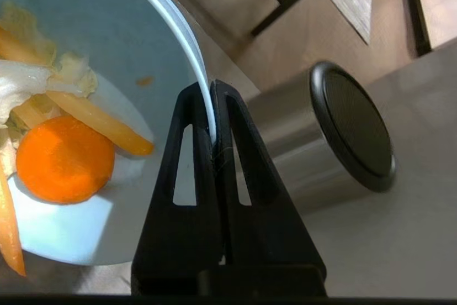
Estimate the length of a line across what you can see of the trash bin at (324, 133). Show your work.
Real size ≈ 18.7 cm
Endpoints: (296, 77), (356, 197)
Size in the image = √((356 − 296)² + (197 − 77)²) = 134 px
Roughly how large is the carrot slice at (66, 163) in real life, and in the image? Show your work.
Real size ≈ 4.2 cm
Endpoints: (24, 138), (103, 185)
Size in the image = √((103 − 24)² + (185 − 138)²) = 92 px
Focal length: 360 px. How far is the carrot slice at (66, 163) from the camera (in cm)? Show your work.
Distance from the camera = focal length × real size / size in the image = 360 × 4.2 / 92 = 16.4 cm
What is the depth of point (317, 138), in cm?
46.2
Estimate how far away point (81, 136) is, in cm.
16.3
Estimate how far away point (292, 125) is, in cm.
49.2
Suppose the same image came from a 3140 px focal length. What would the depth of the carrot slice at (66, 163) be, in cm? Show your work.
Distance from the camera = focal length × real size / size in the image = 3140 × 4.2 / 92 = 143.3 cm
